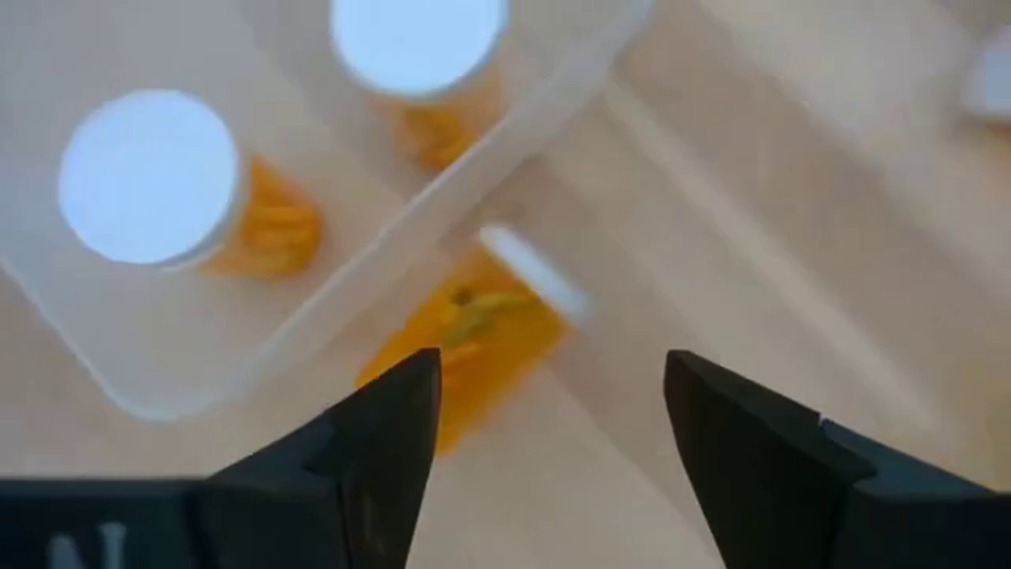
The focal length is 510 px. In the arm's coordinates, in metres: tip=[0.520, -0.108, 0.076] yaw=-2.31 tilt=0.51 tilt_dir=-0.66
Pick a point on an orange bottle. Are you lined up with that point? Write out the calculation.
Orange bottle: pixel (466, 334)
Spot straight below the gripper: (542, 366)
Error right in the image ≈ -0.024 m
Error up in the image ≈ 0.011 m
Image right, in the arm's axes = (cos(yaw), sin(yaw)) = (cos(-2.31), sin(-2.31)) = (-0.674, -0.739)
Image up, in the arm's axes = (-sin(yaw), cos(yaw)) = (0.739, -0.674)
Move = error right × image right + error up × image up = -0.024 × (-0.674, -0.739) + 0.011 × (0.739, -0.674) = (0.024, 0.010) m
Target = tip + move = (0.520, -0.108) + (0.024, 0.010) = (0.544, -0.098) m
Distance to move = √(0.024² + 0.010²) = 0.026 m
Lined up (within 0.02 m)? 0.026 ≥ 0.02, so no
